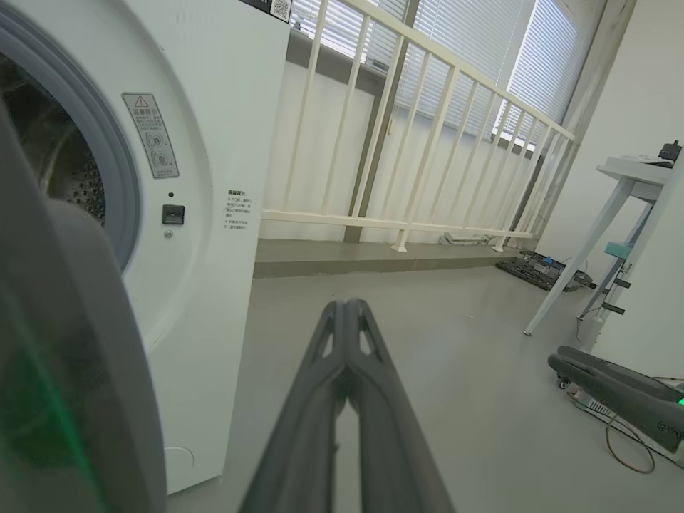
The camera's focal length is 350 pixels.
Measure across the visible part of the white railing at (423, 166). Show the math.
Real span ≈ 88.6 cm
Edges: (400, 251), (454, 53)
Span in pixels = √((454 - 400)² + (251 - 53)²) = 205 px
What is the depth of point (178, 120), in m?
0.341
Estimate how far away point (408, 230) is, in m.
1.734
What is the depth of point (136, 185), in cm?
34.3
